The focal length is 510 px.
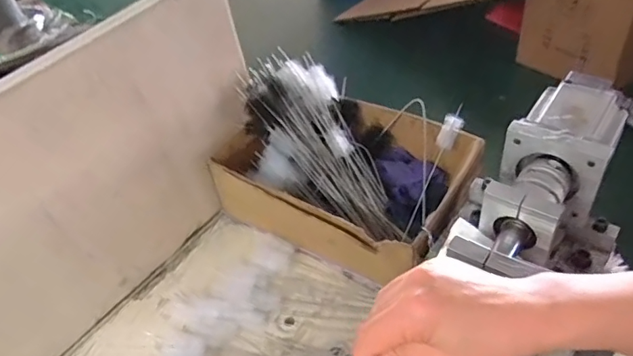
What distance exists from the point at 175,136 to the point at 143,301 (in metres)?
0.19

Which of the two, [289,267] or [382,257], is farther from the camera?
[289,267]

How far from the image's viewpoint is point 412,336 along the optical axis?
299 millimetres

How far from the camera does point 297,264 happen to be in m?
0.59

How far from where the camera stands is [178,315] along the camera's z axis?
55.2cm

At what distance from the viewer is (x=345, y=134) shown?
0.61 metres

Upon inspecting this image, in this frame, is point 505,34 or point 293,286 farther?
point 505,34

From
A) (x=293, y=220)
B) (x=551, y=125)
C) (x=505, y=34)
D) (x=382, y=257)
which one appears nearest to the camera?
(x=551, y=125)

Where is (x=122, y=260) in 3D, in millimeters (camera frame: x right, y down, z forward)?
(-219, 94, 583)

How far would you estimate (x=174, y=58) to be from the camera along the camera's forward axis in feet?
1.80

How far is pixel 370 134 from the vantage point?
668 millimetres

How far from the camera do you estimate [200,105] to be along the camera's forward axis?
1.962 ft

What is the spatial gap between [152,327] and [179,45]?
304mm

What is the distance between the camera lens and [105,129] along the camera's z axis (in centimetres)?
51.3

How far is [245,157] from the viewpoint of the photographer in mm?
649

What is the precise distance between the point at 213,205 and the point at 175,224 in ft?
0.20

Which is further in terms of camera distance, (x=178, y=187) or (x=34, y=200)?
(x=178, y=187)

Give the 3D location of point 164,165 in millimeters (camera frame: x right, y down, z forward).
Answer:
(-171, -13, 583)

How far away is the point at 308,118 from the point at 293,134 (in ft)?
0.10

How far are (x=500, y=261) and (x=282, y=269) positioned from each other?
289mm

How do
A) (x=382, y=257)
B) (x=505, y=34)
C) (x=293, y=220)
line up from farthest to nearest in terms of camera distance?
(x=505, y=34) > (x=293, y=220) > (x=382, y=257)

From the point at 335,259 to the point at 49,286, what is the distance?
300 mm

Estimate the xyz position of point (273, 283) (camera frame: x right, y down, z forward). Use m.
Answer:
(-0.048, 0.120, 0.576)
